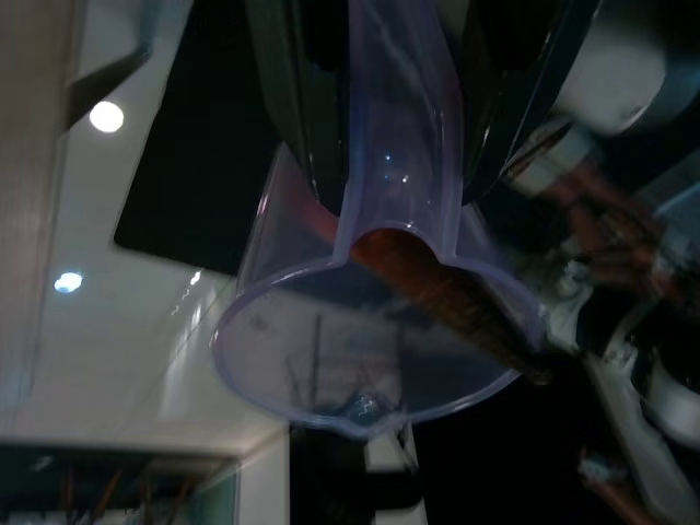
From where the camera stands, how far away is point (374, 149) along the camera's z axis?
86mm

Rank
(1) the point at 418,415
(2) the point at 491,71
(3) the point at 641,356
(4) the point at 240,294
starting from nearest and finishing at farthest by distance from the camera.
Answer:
(2) the point at 491,71 < (4) the point at 240,294 < (1) the point at 418,415 < (3) the point at 641,356

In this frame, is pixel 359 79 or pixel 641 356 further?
pixel 641 356

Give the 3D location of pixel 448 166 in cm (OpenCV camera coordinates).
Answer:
(2.0, -2.1, 8.7)

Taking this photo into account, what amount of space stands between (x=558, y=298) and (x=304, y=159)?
1.062 ft

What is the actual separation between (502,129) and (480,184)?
0.50 inches

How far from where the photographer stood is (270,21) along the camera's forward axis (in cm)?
6.2

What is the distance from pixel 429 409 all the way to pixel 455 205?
0.086 metres

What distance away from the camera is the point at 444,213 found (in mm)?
87

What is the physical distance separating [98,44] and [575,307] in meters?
0.369

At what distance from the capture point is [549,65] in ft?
0.212

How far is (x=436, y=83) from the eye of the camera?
90mm

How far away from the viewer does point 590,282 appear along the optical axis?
0.334 metres

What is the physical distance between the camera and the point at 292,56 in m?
0.064

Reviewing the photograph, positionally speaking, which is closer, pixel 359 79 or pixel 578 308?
pixel 359 79

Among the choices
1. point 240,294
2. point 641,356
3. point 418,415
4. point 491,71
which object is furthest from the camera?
point 641,356

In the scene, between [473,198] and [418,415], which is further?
[418,415]

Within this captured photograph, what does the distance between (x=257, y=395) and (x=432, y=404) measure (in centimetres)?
5.9

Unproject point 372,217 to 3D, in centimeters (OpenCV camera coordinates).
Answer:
(0.4, -1.0, 8.5)

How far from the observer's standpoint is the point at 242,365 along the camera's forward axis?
0.434 feet

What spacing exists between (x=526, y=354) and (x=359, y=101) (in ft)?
0.254

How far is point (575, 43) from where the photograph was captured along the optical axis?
6.4 cm

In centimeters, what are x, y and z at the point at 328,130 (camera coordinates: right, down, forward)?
(-0.4, -2.4, 7.3)
